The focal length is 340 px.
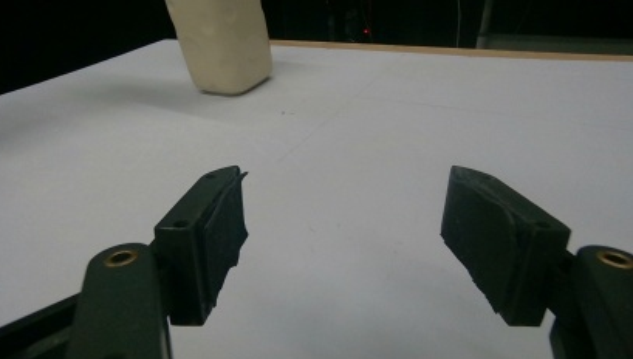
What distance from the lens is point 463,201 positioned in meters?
0.091

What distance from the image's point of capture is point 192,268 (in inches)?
2.71

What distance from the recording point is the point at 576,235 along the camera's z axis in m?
0.173

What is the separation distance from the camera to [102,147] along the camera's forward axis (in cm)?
31.4

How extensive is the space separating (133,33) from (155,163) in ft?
2.212

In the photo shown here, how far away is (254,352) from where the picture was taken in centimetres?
14.2

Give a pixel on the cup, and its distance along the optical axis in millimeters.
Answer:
[220,42], 341 millimeters

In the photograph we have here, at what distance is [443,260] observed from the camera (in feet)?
0.556

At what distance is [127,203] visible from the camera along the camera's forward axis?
23.8cm

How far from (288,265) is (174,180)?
0.129 meters

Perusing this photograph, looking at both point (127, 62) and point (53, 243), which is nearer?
point (53, 243)

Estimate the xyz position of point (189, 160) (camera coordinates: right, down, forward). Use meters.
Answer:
(-0.104, -0.016, 0.277)

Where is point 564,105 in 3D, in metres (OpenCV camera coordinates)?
(0.207, -0.061, 0.279)

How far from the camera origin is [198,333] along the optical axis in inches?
5.98

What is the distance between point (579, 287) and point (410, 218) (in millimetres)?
134

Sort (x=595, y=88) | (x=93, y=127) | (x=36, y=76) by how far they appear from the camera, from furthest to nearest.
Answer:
(x=36, y=76) > (x=93, y=127) > (x=595, y=88)

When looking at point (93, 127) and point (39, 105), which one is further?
point (39, 105)

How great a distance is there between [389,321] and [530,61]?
1.158 ft
